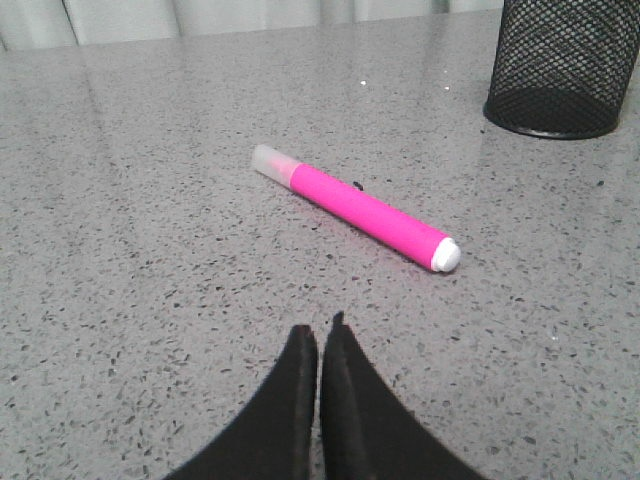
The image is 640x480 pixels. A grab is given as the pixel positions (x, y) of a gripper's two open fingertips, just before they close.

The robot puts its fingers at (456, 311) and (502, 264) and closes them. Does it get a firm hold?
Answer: No

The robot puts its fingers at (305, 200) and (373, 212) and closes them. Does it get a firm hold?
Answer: No

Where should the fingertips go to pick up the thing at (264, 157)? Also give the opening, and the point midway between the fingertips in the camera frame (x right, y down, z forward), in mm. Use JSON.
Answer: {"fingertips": [[311, 229], [370, 190]], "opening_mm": 45, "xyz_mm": [11, -6, 241]}

